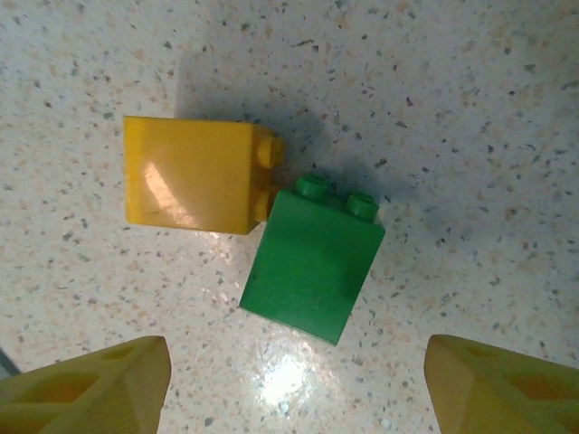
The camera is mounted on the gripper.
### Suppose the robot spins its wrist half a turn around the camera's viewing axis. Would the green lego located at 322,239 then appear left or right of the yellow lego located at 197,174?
left

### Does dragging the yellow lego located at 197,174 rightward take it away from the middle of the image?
no

